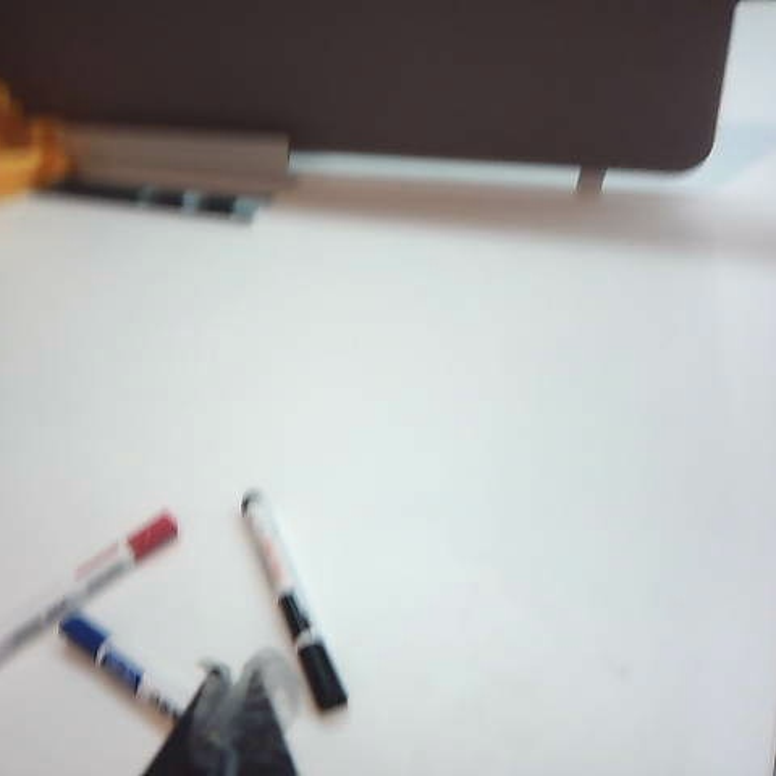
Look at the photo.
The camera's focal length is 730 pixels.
Prompt: Quick check: the red marker at pixel [63, 600] or the black marker at pixel [293, 600], which is closer to the claw?
Response: The black marker is the closer one.

Prompt: Estimate the left/right move needed to align the gripper with the blue marker at pixel [112, 657].
Response: I'd say 3.7 inches left.

Prompt: Determine if the end effector, advanced 3.5 inches along its pointing direction, would still be short of the blue marker at pixel [112, 657]. Answer yes or no.
Response: yes

